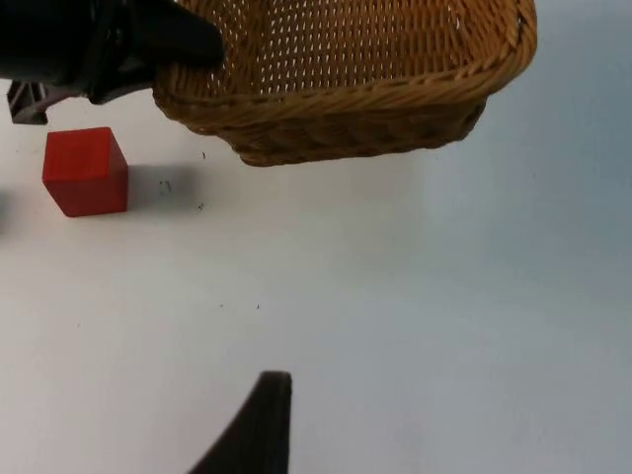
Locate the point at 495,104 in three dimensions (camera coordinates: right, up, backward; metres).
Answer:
(0.165, 0.138, -0.556)

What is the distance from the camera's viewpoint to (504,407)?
0.42 metres

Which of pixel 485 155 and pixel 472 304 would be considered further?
pixel 485 155

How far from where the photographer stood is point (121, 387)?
0.43 metres

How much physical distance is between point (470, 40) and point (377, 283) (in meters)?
0.19

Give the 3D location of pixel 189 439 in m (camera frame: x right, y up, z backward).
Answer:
(-0.085, -0.126, -0.410)

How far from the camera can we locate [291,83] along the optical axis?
391 millimetres

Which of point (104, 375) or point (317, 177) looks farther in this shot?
point (317, 177)

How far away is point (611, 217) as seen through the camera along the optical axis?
1.620 feet

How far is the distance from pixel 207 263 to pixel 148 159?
0.12m

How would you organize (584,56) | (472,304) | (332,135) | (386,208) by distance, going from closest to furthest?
(332,135), (472,304), (386,208), (584,56)

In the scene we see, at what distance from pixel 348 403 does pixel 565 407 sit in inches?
5.87

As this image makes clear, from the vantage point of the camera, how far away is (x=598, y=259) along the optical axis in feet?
1.56

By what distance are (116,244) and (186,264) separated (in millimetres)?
61

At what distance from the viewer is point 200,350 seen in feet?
1.45

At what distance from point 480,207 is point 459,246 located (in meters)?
0.04

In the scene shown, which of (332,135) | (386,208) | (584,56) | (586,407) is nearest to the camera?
(332,135)

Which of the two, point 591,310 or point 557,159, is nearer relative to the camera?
point 591,310

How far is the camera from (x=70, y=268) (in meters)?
0.48

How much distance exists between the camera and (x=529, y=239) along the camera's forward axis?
48.5 centimetres

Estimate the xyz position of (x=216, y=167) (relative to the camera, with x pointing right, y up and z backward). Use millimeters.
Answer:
(-86, 76, -526)

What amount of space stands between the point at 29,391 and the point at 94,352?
50 millimetres

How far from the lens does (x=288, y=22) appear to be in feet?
1.38
